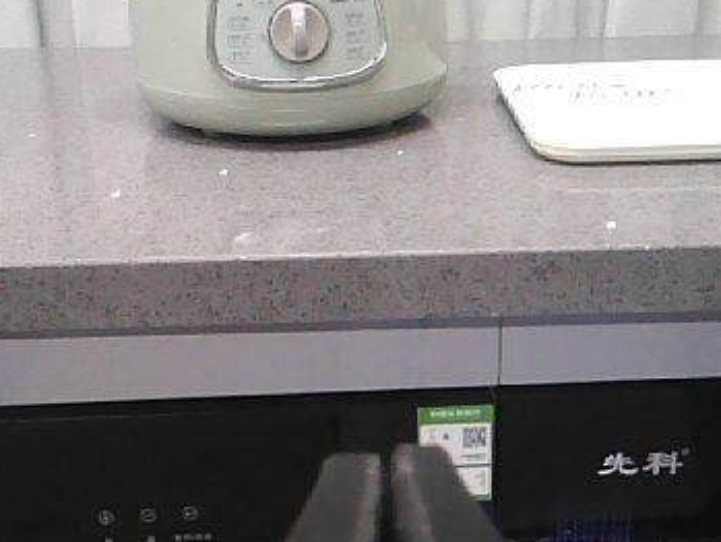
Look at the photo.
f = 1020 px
**Question:** Can you tell if the spot at (220, 298) is closer to the camera than the spot at (374, 476)?
**Answer:** no

**Question:** Determine whether the spot at (129, 342) is located at a distance greater than 200 mm from the camera.
**Answer:** yes

**Question:** Which of the spot at (323, 536) or the spot at (589, 443) is the shorter distance from the camera?
**Answer:** the spot at (323, 536)

**Question:** How much distance separates the camera from the spot at (106, 478)? (in millimeters)
**Answer:** ~600 mm

**Question:** Determine whether the spot at (236, 241) is positioned at a distance of less than 1000 mm from the camera.
**Answer:** yes

